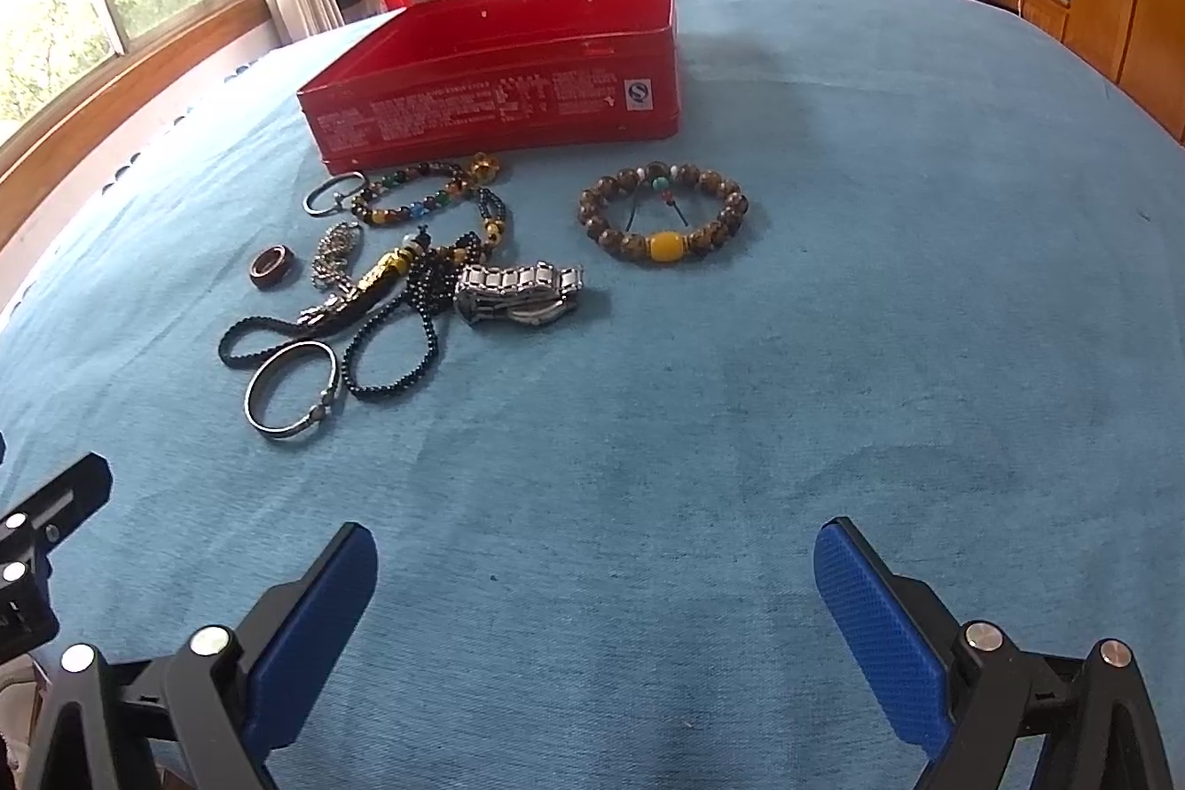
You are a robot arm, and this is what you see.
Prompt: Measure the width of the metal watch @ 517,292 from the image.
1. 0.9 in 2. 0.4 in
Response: 1

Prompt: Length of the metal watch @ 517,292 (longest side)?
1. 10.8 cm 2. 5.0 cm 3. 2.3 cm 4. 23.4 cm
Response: 2

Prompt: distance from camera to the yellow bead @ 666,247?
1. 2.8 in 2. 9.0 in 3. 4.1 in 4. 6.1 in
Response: 2

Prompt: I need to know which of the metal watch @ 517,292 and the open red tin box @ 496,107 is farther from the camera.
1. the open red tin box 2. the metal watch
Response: 1

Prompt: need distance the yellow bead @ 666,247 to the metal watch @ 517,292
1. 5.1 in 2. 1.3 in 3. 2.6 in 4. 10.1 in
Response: 3

